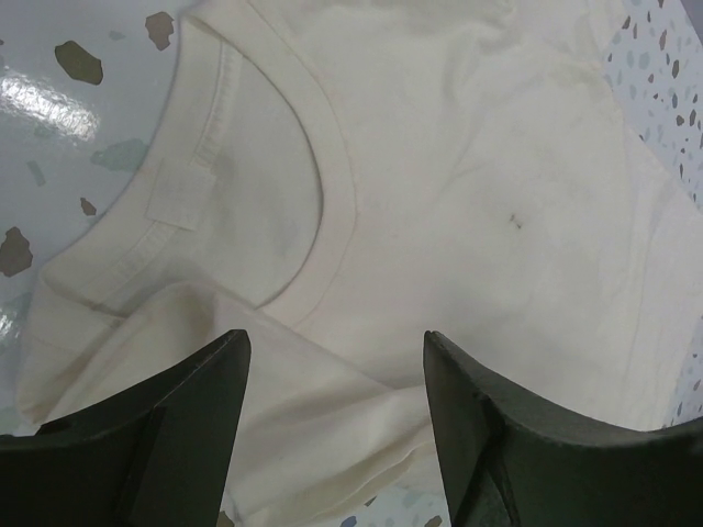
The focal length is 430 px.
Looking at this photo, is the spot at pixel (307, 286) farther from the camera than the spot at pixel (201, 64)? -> yes
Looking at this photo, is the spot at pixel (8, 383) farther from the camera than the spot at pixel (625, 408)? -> no
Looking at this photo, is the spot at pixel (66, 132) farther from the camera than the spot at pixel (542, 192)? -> no
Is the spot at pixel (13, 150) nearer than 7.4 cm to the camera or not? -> no
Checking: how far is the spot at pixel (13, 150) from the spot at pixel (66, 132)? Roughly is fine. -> 2 cm
